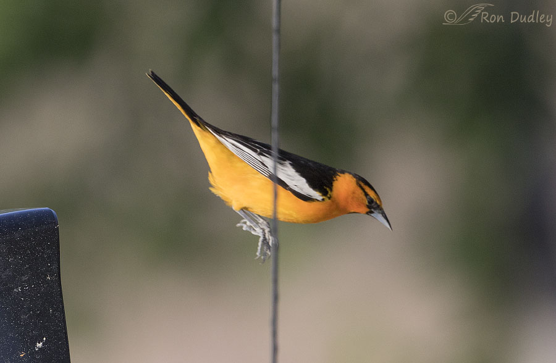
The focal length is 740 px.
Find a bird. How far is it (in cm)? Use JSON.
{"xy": [257, 183], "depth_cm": 44.7}
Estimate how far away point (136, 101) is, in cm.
47.0
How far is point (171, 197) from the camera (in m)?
0.480
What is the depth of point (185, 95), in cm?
47.3
